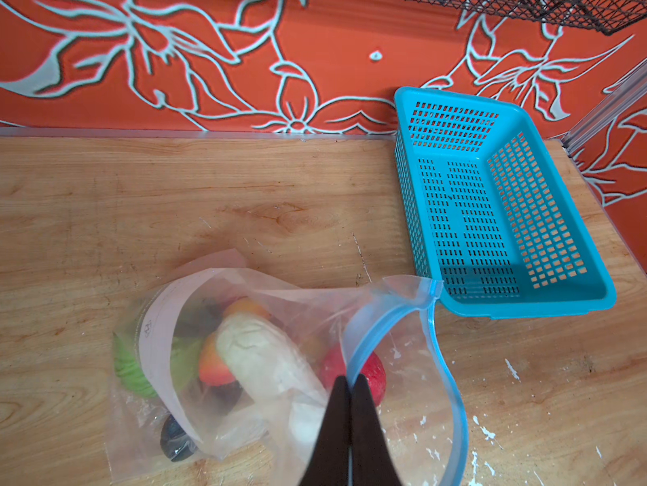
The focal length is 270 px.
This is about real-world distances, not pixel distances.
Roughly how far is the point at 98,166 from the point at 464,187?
60.1cm

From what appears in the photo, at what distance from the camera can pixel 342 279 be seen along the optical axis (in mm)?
400

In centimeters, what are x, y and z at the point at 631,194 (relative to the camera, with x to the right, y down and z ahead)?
(69.0, -10.2, 54.1)

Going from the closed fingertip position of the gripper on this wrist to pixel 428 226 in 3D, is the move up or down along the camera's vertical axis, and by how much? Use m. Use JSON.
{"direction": "up", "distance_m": 0.067}

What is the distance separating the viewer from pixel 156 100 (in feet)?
1.446

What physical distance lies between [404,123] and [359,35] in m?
0.136

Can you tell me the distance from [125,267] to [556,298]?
589 mm

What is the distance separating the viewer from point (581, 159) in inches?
24.85

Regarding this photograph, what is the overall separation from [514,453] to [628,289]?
0.386m

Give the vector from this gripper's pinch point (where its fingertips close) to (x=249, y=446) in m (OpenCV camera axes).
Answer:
(-0.086, 0.157, 0.214)

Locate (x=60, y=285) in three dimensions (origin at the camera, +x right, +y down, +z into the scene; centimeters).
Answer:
(-30.9, 4.6, 35.5)

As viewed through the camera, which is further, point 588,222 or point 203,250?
point 588,222

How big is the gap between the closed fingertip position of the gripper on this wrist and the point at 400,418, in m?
0.299

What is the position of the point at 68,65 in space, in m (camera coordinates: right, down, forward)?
(-0.336, -0.220, 0.387)

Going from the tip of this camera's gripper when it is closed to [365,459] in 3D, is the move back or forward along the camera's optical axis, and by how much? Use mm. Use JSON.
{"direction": "back", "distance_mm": 33}

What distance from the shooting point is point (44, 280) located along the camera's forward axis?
35.5 centimetres

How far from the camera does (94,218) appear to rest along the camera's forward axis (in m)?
0.392

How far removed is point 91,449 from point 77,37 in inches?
17.32

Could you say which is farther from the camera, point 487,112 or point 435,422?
point 487,112

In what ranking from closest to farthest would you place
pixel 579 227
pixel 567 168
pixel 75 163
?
pixel 579 227 < pixel 75 163 < pixel 567 168

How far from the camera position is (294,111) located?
0.485m

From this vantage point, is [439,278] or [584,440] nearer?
[439,278]

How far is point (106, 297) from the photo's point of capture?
35.5 centimetres

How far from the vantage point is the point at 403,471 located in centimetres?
31.4

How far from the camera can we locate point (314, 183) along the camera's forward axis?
46.2 centimetres

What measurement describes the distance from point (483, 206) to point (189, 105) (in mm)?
537

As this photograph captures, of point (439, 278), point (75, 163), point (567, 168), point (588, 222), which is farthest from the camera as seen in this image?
point (567, 168)
